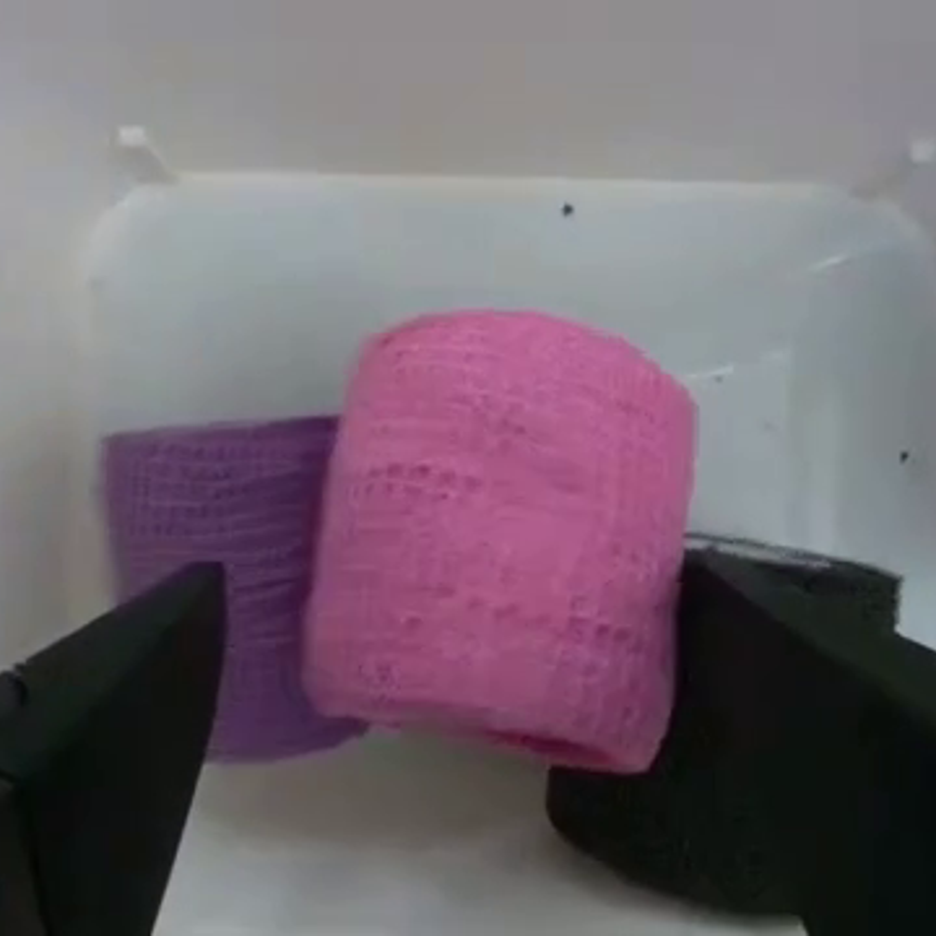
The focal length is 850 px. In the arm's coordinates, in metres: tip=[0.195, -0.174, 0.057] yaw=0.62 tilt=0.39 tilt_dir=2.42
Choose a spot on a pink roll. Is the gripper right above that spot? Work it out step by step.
Pink roll: pixel (497, 542)
Where the gripper would land: (480, 608)
Error right in the image ≈ 0.002 m
Error up in the image ≈ 0.010 m
Image right, in the arm's axes = (cos(yaw), sin(yaw)) = (cos(0.62), sin(0.62)) = (0.814, 0.581)
Image up, in the arm's axes = (-sin(yaw), cos(yaw)) = (-0.581, 0.814)
Move = error right * image right + error up * image up = 0.002 * (0.814, 0.581) + 0.010 * (-0.581, 0.814) = (-0.004, 0.009) m
Target = tip + move = (0.195, -0.174) + (-0.004, 0.009) = (0.191, -0.165) m
Length of the move = sqrt((-0.004)^2 + 0.009^2) = 0.010 m
Lined up (within 0.02 m)? 0.010 < 0.02, so yes
